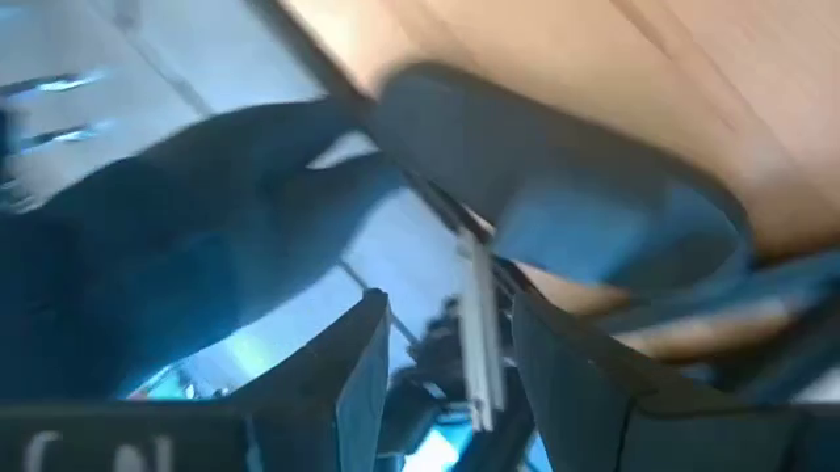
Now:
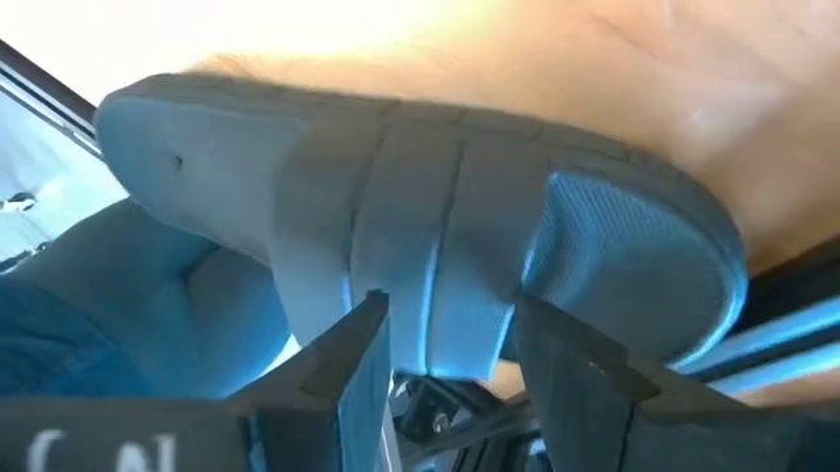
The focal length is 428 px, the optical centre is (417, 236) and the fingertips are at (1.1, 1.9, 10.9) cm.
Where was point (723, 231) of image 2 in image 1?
[745, 230]
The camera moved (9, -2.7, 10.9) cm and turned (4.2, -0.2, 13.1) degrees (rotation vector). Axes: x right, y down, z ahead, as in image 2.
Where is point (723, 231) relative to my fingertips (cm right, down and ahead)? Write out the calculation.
In image 1: (745, 230)
Lens distortion: too large to triangulate
Depth by eye ≈ 10.8 cm
Right of the camera ≈ 7.9 cm
Down from the camera ≈ -0.1 cm
From the fingertips = (right, down, depth) - fingertips = (7.9, -0.1, 10.8) - (1.1, 1.9, 10.9) = (6.8, -2.0, -0.1) cm
If I closed now, would that point be between the fingertips? no
